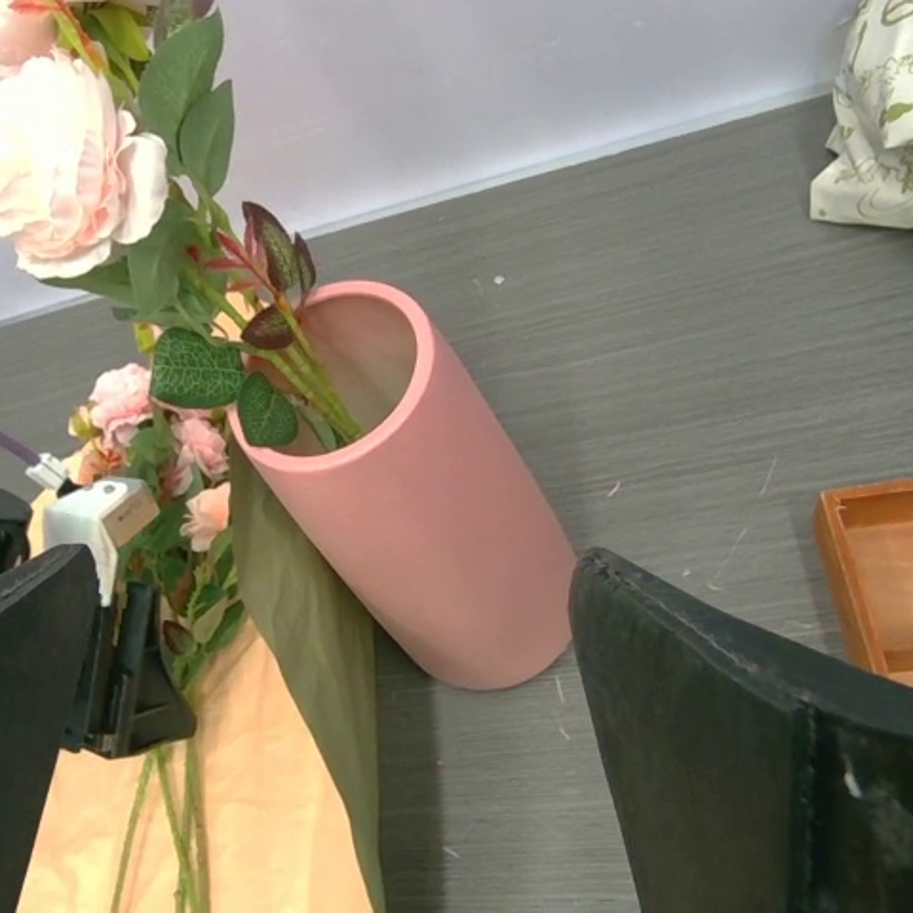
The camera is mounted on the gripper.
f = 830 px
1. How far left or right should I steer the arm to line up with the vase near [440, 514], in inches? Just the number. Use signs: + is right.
1.7
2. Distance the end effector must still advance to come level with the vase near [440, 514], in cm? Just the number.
11.8
